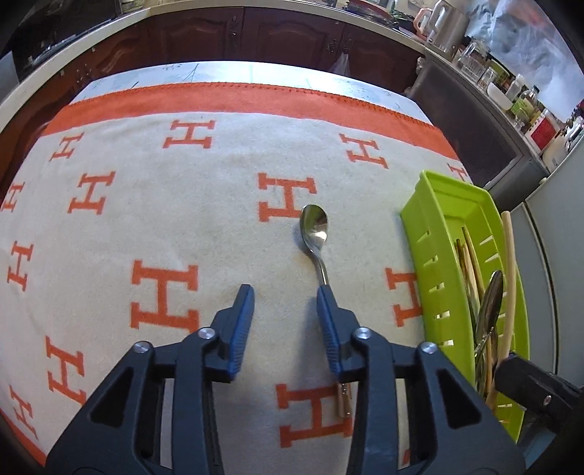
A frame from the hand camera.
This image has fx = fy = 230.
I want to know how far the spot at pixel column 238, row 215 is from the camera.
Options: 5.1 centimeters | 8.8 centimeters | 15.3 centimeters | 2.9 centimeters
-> 15.3 centimeters
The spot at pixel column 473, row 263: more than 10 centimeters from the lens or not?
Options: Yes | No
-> Yes
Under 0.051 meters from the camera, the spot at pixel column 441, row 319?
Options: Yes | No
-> No
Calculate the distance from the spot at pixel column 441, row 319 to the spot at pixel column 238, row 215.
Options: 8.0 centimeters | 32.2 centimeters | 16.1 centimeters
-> 16.1 centimeters
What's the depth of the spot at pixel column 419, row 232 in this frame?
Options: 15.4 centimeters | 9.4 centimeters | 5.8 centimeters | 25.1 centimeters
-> 15.4 centimeters
